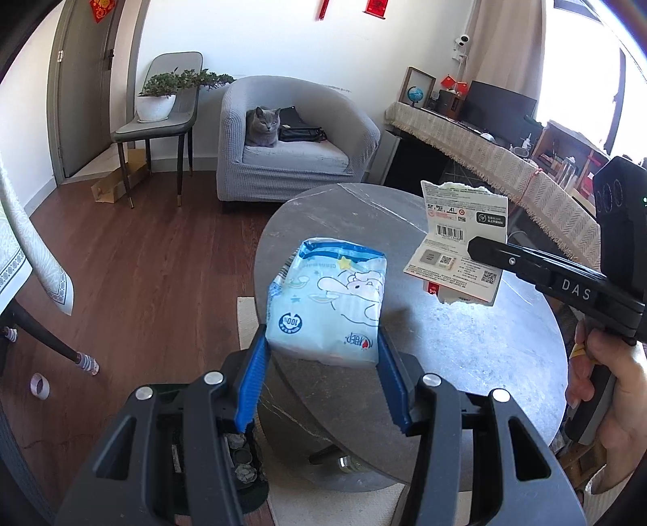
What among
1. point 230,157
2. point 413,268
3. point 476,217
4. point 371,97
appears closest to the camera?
point 476,217

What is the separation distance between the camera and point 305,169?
102.0 centimetres

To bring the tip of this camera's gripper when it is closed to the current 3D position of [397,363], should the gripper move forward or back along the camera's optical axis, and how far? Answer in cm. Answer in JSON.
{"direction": "back", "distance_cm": 4.2}

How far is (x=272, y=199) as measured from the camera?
3.604 feet

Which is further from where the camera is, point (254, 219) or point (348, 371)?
point (254, 219)

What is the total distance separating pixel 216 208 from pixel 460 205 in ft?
4.00

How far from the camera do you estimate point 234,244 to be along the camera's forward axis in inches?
39.65

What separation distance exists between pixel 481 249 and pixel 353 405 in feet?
0.47

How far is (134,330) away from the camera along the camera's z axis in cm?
61.1

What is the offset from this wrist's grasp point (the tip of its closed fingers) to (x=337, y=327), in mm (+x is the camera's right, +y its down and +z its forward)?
(7, -8, -20)

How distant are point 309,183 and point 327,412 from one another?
105.4 centimetres

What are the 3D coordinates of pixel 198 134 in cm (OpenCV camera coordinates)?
(-77.9, -84.7, 127.3)

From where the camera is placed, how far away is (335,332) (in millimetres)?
109

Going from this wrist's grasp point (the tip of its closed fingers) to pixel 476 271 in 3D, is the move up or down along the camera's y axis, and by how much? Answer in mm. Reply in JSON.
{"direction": "up", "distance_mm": 32}

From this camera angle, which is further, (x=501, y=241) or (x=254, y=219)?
(x=254, y=219)

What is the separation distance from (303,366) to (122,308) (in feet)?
2.72

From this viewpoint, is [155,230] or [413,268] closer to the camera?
[413,268]

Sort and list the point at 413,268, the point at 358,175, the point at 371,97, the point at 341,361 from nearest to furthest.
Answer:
the point at 341,361, the point at 413,268, the point at 358,175, the point at 371,97

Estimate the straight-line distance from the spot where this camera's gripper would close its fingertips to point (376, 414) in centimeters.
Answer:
7.7

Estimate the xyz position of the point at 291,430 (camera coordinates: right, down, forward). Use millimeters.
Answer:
(-62, 341, 440)

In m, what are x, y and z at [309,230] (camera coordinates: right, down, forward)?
(-0.014, -0.042, 0.282)

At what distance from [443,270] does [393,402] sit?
12.4 cm

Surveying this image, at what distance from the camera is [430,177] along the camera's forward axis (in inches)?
63.05

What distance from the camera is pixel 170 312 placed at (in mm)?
703

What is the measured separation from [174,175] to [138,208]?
16.78 inches

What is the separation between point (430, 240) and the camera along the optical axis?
0.19 meters

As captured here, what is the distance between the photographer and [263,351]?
10.2cm
